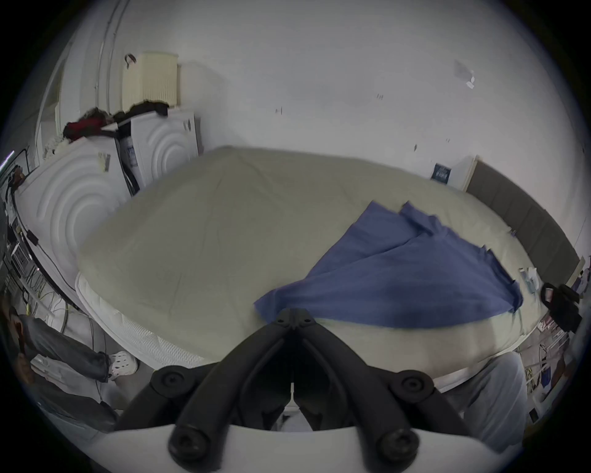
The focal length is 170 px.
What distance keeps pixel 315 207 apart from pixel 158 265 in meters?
0.409

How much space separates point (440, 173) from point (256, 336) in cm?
157.1

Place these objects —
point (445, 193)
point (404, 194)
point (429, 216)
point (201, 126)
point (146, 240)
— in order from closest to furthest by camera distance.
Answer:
point (146, 240), point (429, 216), point (404, 194), point (445, 193), point (201, 126)

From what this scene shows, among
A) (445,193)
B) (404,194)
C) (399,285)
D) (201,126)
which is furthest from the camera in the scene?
(201,126)

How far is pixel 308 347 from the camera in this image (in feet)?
0.242

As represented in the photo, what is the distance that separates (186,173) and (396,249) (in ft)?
2.683

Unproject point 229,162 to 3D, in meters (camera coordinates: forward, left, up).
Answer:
(0.746, 0.315, 0.357)

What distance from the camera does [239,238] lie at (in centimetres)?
35.7

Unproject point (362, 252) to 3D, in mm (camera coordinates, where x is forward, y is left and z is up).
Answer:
(343, -137, -31)

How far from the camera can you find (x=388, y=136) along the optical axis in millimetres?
944

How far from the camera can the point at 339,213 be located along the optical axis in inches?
17.91

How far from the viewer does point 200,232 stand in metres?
0.364

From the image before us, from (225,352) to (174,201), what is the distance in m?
0.481

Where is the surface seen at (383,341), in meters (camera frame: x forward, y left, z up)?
(0.207, -0.129, -0.155)

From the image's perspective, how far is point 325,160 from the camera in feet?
2.834

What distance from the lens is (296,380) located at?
3.41 inches

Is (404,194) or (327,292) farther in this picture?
(404,194)

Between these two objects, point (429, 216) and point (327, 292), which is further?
point (429, 216)

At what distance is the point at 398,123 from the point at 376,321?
1.229m

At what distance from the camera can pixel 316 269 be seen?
30.8cm

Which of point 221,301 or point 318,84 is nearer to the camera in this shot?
point 221,301

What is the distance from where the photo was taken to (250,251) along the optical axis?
0.331m

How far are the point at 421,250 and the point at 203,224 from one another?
21.17 inches
